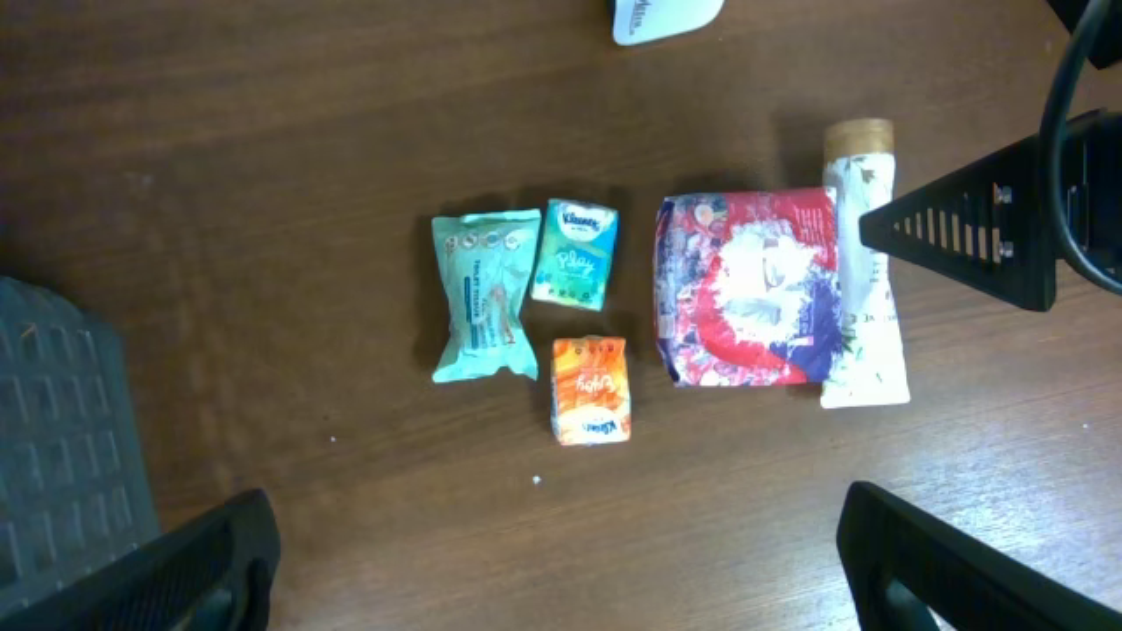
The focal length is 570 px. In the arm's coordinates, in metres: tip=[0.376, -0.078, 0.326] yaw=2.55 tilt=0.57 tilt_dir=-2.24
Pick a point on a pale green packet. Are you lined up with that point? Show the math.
Pale green packet: pixel (484, 242)
Where the gripper would land: (536, 410)
Error right in the picture ≈ -0.039 m
Error up in the picture ≈ 0.117 m
Picture right, in the arm's axes = (cos(yaw), sin(yaw)) = (cos(2.55), sin(2.55)) = (-0.830, 0.558)
Picture up, in the arm's axes = (-sin(yaw), cos(yaw)) = (-0.558, -0.830)
Move = error right × picture right + error up × picture up = -0.039 × (-0.830, 0.558) + 0.117 × (-0.558, -0.830) = (-0.033, -0.119) m
New position = tip + move = (0.376, -0.078) + (-0.033, -0.119) = (0.343, -0.197) m
Distance to move = √((-0.033)² + (-0.119)²) = 0.123 m
Lined up (within 0.02 m)? 0.123 ≥ 0.02, so no
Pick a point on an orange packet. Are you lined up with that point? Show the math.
Orange packet: pixel (589, 365)
Where the gripper would land: (536, 410)
Error right in the picture ≈ 0.036 m
Error up in the picture ≈ 0.034 m
Picture right, in the arm's axes = (cos(yaw), sin(yaw)) = (cos(2.55), sin(2.55)) = (-0.830, 0.558)
Picture up, in the arm's axes = (-sin(yaw), cos(yaw)) = (-0.558, -0.830)
Move = error right × picture right + error up × picture up = 0.036 × (-0.830, 0.558) + 0.034 × (-0.558, -0.830) = (-0.049, -0.008) m
New position = tip + move = (0.376, -0.078) + (-0.049, -0.008) = (0.327, -0.086) m
Distance to move = √((-0.049)² + (-0.008)²) = 0.050 m
Lined up (within 0.02 m)? 0.050 ≥ 0.02, so no
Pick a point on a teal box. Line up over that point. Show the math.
Teal box: pixel (582, 225)
Where the gripper would land: (536, 410)
Error right in the picture ≈ 0.029 m
Error up in the picture ≈ 0.135 m
Picture right, in the arm's axes = (cos(yaw), sin(yaw)) = (cos(2.55), sin(2.55)) = (-0.830, 0.558)
Picture up, in the arm's axes = (-sin(yaw), cos(yaw)) = (-0.558, -0.830)
Move = error right × picture right + error up × picture up = 0.029 × (-0.830, 0.558) + 0.135 × (-0.558, -0.830) = (-0.099, -0.096) m
New position = tip + move = (0.376, -0.078) + (-0.099, -0.096) = (0.277, -0.174) m
Distance to move = √((-0.099)² + (-0.096)²) = 0.138 m
Lined up already (within 0.02 m)? 0.138 ≥ 0.02, so no
